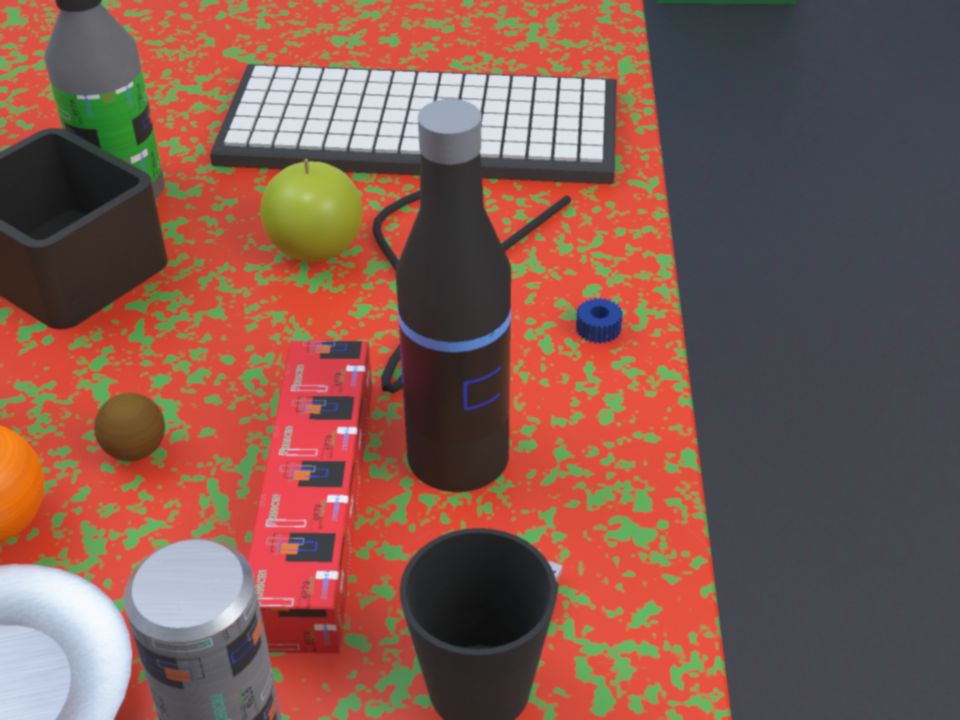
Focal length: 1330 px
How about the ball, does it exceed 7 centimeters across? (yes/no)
No
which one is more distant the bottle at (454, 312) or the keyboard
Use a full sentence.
Of the pair the bottle at (454, 312) and the keyboard, the one farther out is the keyboard.
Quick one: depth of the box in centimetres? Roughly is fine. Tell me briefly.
The camera is separated from the box by 71 centimeters.
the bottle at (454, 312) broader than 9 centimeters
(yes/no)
No
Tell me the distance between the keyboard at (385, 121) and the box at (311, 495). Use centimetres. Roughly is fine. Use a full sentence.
The distance separating the keyboard at (385, 121) and the box at (311, 495) is roughly 40 centimeters.
